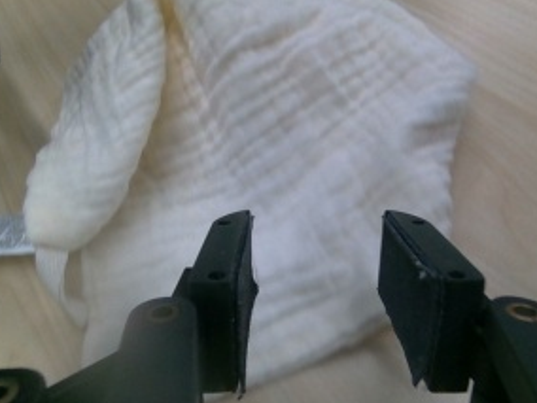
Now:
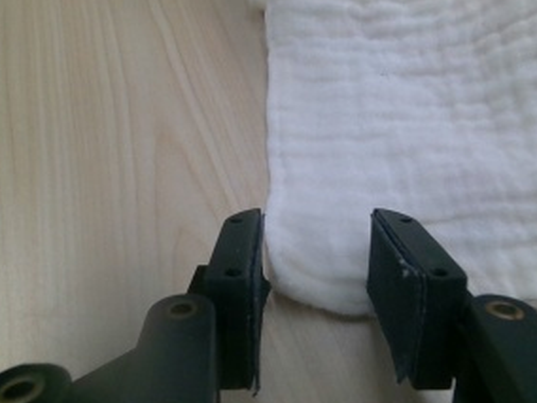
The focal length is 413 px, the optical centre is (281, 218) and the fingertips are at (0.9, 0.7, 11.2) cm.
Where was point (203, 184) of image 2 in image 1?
[28, 310]
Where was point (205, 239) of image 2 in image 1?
[32, 357]
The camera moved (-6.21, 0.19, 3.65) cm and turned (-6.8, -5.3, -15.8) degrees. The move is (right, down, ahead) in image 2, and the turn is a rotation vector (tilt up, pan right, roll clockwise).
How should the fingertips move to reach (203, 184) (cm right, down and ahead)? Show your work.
In image 1: (28, 310)
Lens distortion: small
With the camera's turn undone = (28, 310) rotated by (6.8, 5.3, 15.8) degrees = (72, 194)
Parallax in x = 72 − 203 = -131 px
Pixels from centre = 72 − 281 = -209 px
Depth = (focal length × move right − pixels from centre × move ahead) ÷ parallax = (413 × (-6.21) − (-209) × 3.65) ÷ (-131) = (-2564.73 − (-762.85)) ÷ (-131) = -1801.88 ÷ (-131) = 13.8 cm
Right of the camera = (x − centre x) × depth ÷ focal length = (203 − 281) × 13.8 ÷ 413 = -2.6 cm
Down from the camera = (y − centre y) × depth ÷ focal length = (184 − 218) × 13.8 ÷ 413 = -1.1 cm
From the fingertips = (right, down, depth) − fingertips = (-2.6, -1.1, 13.8) − (0.9, 0.7, 11.2) = (-3.5, -1.8, 2.6) cm
Is that point where the fingertips would close? no
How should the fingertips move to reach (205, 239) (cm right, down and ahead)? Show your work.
In image 1: (32, 357)
Lens distortion: small
With the camera's turn undone = (32, 357) rotated by (6.8, 5.3, 15.8) degrees = (66, 237)
Parallax in x = 66 − 205 = -139 px
Pixels from centre = 66 − 281 = -215 px
Depth = (focal length × move right − pixels from centre × move ahead) ÷ parallax = (413 × (-6.21) − (-215) × 3.65) ÷ (-139) = (-2564.73 − (-784.75)) ÷ (-139) = -1779.98 ÷ (-139) = 12.8 cm
Right of the camera = (x − centre x) × depth ÷ focal length = (205 − 281) × 12.8 ÷ 413 = -2.4 cm
Down from the camera = (y − centre y) × depth ÷ focal length = (239 − 218) × 12.8 ÷ 413 = 0.7 cm
From the fingertips = (right, down, depth) − fingertips = (-2.4, 0.7, 12.8) − (0.9, 0.7, 11.2) = (-3.3, 0.0, 1.6) cm
Is that point where the fingertips would close? no
